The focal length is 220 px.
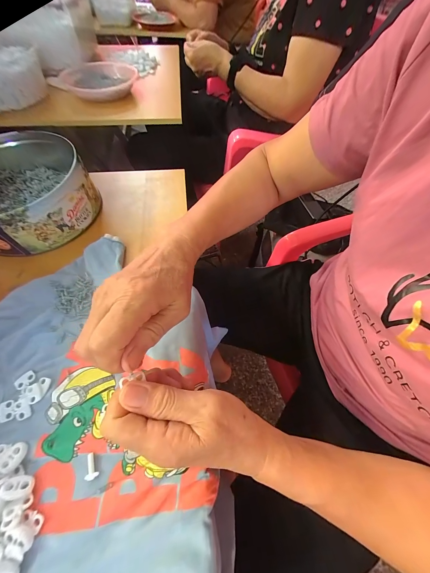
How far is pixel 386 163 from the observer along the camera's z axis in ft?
0.62

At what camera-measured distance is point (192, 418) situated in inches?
6.14

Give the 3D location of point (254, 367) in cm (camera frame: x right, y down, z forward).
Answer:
(13.6, 27.7, 75.9)

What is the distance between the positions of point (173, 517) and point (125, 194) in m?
0.43

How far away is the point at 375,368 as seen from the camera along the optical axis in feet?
0.80

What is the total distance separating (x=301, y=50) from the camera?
49.6 centimetres

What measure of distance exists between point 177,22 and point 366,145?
141.6 centimetres

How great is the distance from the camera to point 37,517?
180 mm

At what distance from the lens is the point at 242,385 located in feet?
2.40

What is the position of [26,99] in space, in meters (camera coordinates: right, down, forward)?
(-0.468, -0.463, 0.552)

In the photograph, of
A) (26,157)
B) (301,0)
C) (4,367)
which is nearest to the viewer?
(4,367)

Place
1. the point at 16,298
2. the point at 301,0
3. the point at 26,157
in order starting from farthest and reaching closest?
the point at 301,0
the point at 26,157
the point at 16,298

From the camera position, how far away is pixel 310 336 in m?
0.39

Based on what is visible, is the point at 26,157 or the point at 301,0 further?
the point at 301,0

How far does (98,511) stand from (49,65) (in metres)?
1.00

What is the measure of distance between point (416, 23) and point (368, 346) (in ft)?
0.87

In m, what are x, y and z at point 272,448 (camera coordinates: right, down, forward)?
(0.046, 0.131, 0.180)

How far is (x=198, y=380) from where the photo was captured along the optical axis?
241mm

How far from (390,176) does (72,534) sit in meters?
0.39

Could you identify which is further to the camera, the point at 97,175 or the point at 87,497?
the point at 97,175

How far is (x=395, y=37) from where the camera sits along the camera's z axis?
0.550 ft

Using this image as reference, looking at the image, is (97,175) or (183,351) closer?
(183,351)

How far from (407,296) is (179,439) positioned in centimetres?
21.3
